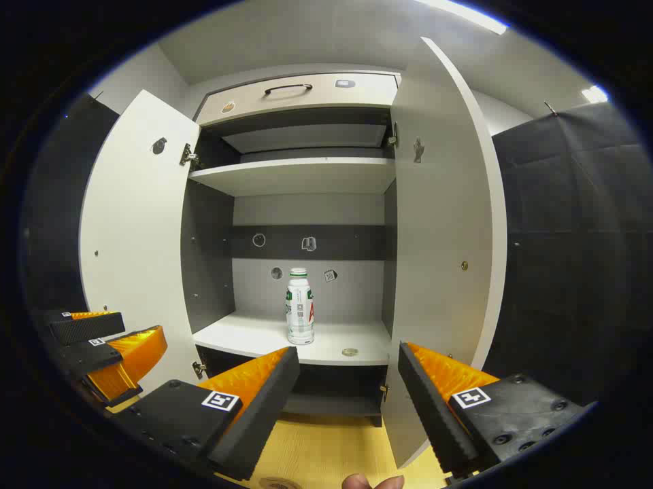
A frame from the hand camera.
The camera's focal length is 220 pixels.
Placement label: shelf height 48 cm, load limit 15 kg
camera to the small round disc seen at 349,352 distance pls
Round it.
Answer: roughly 44 cm
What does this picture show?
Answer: It shows a cabinet with its doors open and a bottle on one of its shelves, seen past black and orange gripper jaws.
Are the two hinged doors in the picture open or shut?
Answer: Both doors are open.
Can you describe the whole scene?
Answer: A fisheye view shows a white and dark grey cabinet with a drawer at the top, open doors and a single bottle standing on a shelf. Black and orange gripper parts with square markers reach in from the bottom, and a bit of a person's hand shows at the lower edge. Dark sheets hang on either side, and there are lights on the ceiling above.
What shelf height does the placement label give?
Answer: The label gives a shelf height of 48 cm.
